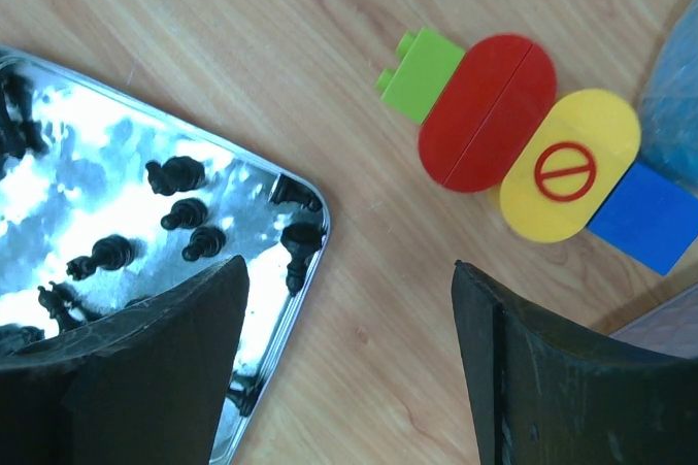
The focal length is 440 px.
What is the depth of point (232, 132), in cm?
20.9
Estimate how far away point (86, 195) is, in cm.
21.9
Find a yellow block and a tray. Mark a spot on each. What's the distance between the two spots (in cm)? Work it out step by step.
Yellow block: pixel (577, 156), depth ~ 17.1 cm
Tray: pixel (40, 201), depth ~ 22.1 cm
Difference in the image plane ~ 24.7 cm
Depth difference = 22.1 - 17.1 = 5.0 cm
Distance = sqrt(difference in the image plane**2 + depth difference**2) = sqrt(24.7**2 + 5.0**2) = 25.2 cm
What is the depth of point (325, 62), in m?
0.199
